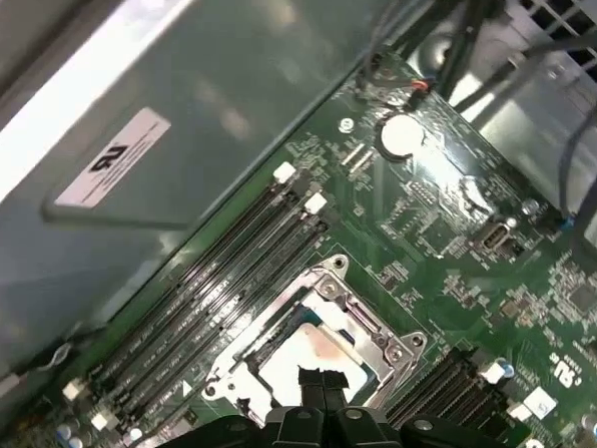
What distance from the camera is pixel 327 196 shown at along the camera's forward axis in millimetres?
205

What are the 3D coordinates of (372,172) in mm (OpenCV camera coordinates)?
(38, -26, 205)

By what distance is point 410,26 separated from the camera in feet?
0.72

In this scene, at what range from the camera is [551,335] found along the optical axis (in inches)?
7.88

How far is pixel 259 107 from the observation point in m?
0.15

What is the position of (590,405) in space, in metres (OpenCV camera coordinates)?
(0.150, 0.093, 0.198)

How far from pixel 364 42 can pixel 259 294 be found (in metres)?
0.13

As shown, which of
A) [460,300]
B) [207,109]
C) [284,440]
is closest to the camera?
[284,440]

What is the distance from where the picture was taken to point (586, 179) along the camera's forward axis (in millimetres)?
214

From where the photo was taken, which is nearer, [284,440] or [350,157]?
[284,440]

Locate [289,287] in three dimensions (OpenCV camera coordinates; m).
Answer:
(-0.004, 0.033, 0.204)

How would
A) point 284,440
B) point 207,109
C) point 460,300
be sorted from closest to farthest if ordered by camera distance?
point 284,440 < point 207,109 < point 460,300

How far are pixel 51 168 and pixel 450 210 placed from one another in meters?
0.18

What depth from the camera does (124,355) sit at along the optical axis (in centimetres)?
20.5

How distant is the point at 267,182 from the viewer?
0.20m

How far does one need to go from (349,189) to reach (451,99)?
3.06 inches

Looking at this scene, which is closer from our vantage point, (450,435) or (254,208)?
(450,435)

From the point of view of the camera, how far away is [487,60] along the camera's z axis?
22.0 cm

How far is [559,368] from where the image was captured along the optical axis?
7.85 inches

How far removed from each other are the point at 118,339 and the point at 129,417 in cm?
4.0

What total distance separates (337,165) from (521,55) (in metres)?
0.12

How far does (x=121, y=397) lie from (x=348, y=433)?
0.15 meters

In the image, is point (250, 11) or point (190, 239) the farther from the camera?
point (190, 239)
